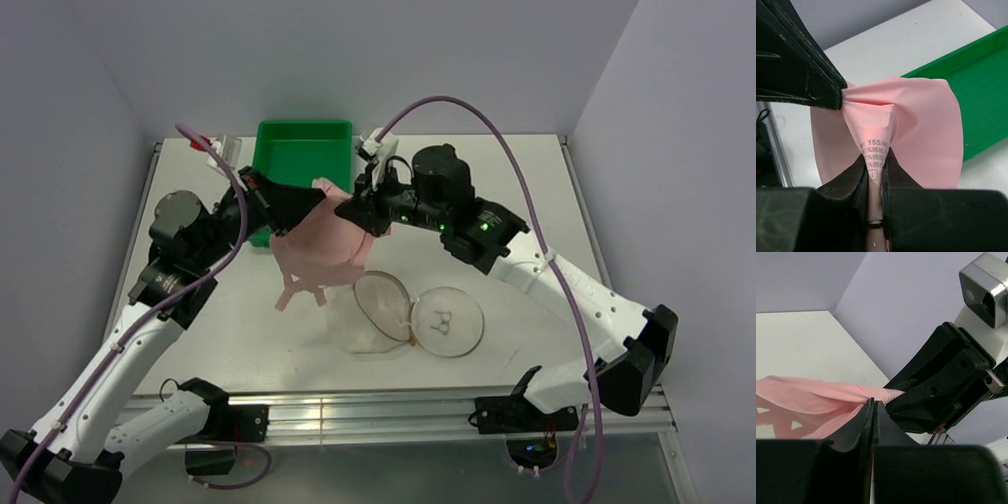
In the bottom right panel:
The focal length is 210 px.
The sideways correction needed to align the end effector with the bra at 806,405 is 5.7 cm to the left.
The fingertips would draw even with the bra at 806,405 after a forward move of 0.7 cm.
